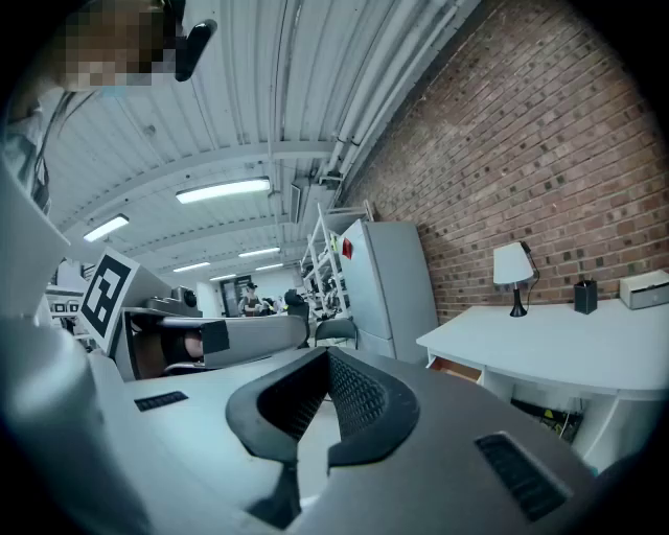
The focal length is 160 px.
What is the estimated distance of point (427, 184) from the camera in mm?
1058

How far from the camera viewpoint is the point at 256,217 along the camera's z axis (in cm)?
308.1

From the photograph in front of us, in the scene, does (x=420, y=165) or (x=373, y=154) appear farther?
(x=373, y=154)

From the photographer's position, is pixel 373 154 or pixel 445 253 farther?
pixel 373 154

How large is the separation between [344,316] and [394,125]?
1.912 metres

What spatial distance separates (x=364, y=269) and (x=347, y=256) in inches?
8.80

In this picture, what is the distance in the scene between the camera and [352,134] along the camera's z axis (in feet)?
4.467

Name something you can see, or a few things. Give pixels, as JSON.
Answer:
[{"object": "open drawer", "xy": [458, 367]}]

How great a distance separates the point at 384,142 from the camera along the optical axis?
134.1 cm

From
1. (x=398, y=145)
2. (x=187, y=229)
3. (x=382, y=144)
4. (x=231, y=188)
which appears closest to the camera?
(x=398, y=145)

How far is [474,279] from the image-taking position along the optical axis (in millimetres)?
858

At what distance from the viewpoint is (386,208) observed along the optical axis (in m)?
1.591

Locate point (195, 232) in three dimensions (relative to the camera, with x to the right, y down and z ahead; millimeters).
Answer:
(-2847, -734, 2707)

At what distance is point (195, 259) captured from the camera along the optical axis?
3644 millimetres

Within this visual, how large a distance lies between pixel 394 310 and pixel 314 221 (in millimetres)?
2570

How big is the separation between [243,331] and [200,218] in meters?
3.551

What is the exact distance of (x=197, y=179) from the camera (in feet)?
5.344

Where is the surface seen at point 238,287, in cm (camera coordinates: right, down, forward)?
(-243.9, 55.3, 384.0)
